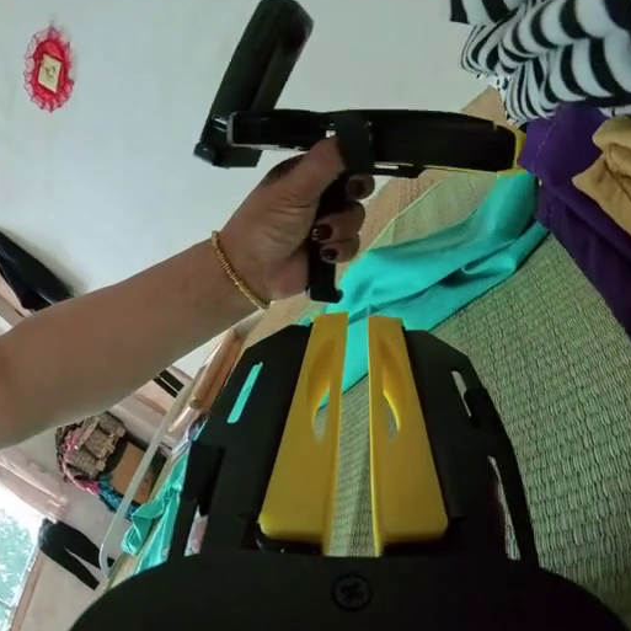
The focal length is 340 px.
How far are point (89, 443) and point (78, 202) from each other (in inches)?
87.66

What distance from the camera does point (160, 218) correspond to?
1.151 metres

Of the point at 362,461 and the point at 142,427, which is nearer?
the point at 362,461

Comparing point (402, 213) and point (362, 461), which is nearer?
point (362, 461)

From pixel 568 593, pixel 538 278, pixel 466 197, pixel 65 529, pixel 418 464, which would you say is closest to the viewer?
pixel 568 593

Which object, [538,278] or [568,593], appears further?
[538,278]

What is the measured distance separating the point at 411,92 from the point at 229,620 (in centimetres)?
88.6

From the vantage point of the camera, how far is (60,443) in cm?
264.2

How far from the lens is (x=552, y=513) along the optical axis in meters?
0.119

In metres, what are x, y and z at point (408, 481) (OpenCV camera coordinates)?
(0.019, 0.035, 0.064)

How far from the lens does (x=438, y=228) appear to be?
0.423 m

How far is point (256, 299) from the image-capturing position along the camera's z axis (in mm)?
245

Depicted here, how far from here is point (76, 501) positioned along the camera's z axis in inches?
110.87

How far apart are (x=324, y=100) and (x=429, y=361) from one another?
0.854 meters

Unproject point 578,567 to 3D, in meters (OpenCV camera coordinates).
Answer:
(0.107, 0.106, 0.092)

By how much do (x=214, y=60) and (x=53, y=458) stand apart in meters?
3.994

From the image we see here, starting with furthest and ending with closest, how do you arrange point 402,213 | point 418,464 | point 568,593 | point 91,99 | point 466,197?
point 91,99
point 402,213
point 466,197
point 418,464
point 568,593

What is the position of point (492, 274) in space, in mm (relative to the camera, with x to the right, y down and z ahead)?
(148, -35, 262)

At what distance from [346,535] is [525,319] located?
0.210 m

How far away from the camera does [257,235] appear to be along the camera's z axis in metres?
0.216

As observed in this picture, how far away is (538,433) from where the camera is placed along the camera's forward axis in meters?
0.153

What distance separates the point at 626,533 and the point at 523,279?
0.634 ft

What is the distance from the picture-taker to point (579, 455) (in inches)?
4.89
